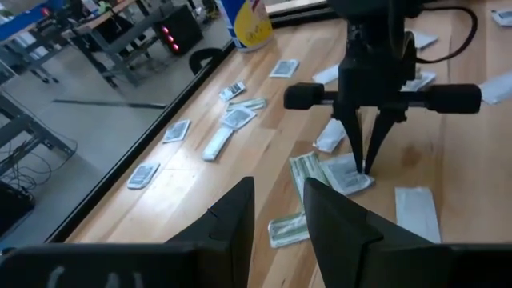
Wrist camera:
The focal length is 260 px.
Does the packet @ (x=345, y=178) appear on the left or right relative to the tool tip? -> right
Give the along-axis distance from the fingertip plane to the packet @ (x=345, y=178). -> 18.7 centimetres
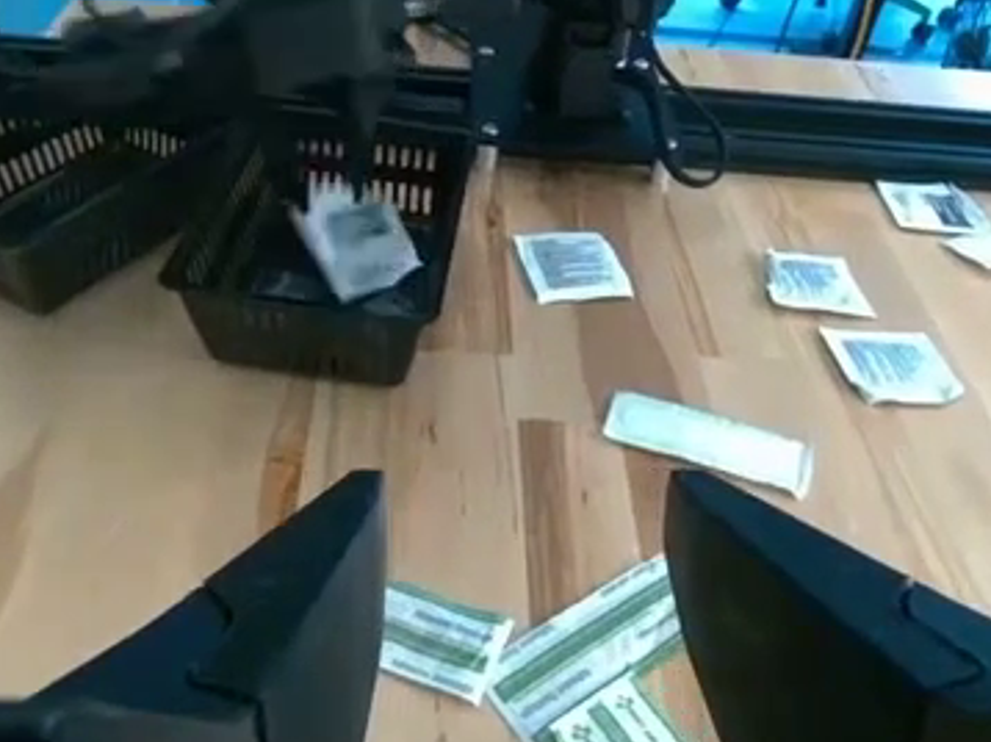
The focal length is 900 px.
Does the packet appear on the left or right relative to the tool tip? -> left
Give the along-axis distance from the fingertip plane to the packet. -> 33.3 centimetres
